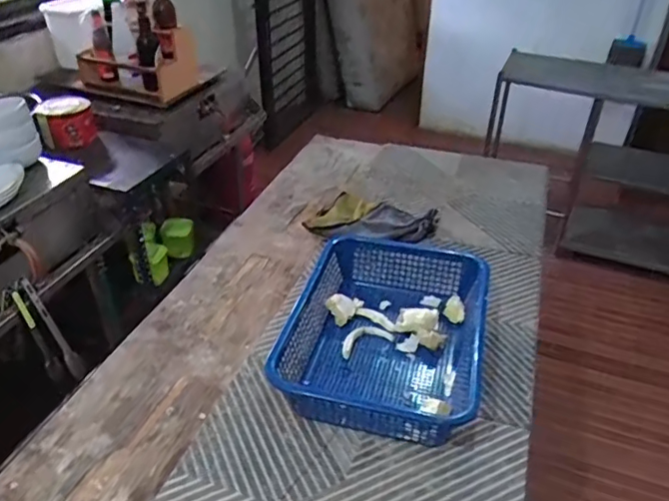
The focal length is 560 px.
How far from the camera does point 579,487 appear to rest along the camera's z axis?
5.524ft

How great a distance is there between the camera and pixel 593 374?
200.4cm

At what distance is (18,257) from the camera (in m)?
1.258

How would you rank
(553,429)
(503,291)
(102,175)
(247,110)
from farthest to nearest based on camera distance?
(247,110), (553,429), (102,175), (503,291)

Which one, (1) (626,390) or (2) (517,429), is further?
(1) (626,390)

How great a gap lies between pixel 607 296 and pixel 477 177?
62.00 inches

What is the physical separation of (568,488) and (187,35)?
5.801 feet

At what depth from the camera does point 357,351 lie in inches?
31.67

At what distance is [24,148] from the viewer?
139.4 centimetres

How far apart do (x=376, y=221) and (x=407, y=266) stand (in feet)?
0.579

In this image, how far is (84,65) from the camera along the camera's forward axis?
174.3 cm

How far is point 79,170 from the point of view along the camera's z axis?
1442 mm

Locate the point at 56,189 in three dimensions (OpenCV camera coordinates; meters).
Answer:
(-0.715, -0.158, 1.430)

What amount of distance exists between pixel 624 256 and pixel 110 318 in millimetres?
2161

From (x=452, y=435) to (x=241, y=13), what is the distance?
2.492 meters

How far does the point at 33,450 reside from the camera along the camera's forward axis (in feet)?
2.266

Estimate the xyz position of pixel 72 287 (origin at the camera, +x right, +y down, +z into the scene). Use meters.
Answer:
(-0.721, 0.103, 1.530)

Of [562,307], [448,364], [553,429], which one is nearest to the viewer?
[448,364]

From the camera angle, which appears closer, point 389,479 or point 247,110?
point 389,479

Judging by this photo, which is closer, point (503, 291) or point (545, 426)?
point (503, 291)

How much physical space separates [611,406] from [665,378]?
325 millimetres

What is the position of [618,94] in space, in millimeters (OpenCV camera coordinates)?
(1204, -663, 2358)

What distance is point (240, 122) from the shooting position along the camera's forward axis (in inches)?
80.95
